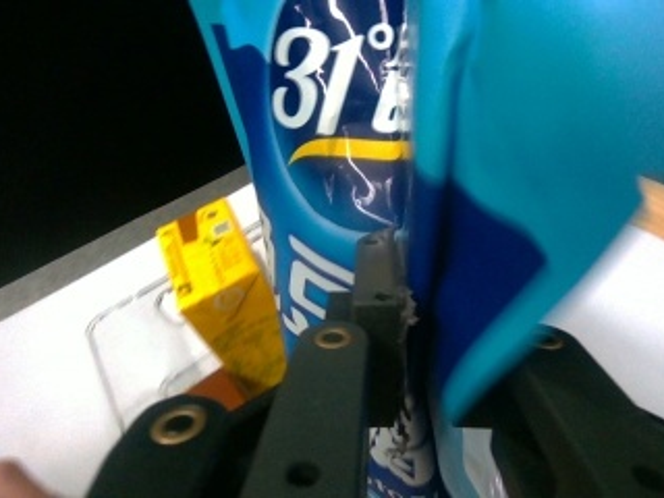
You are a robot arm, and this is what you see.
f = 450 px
Between pixel (301, 467) and pixel (5, 297), the more distant from the lens is pixel (5, 297).
Along the camera's viewing axis, pixel (137, 310) is 29 centimetres out.
The camera sees pixel (32, 216) at a depth of 112 centimetres.
Measured in 3D, the distance from pixel (301, 467) to pixel (5, 297) is 154 centimetres.
Pixel (90, 262) appears at a camera distance of 133 centimetres.
Along the camera's viewing axis, pixel (5, 102) is 95 centimetres out.
